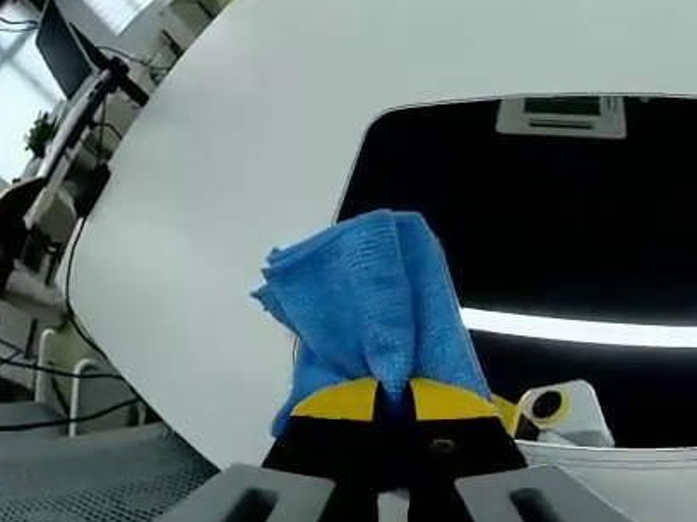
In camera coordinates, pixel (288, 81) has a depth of 0.294 metres.
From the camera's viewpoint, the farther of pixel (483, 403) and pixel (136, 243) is pixel (136, 243).
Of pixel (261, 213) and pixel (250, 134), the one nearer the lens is pixel (261, 213).
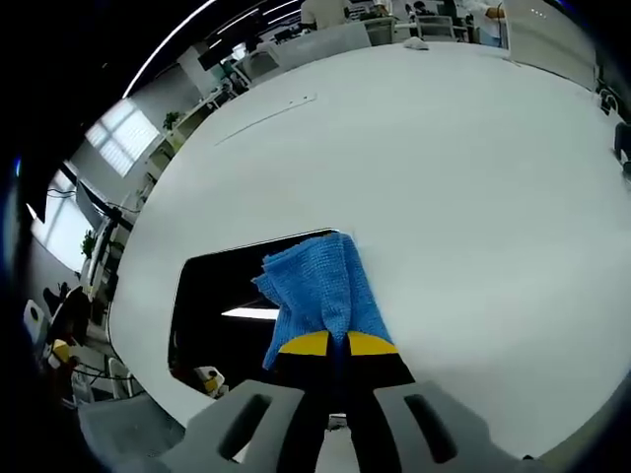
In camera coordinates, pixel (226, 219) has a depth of 0.249 metres.
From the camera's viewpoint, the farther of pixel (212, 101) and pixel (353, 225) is pixel (212, 101).
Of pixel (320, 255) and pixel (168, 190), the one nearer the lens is pixel (320, 255).
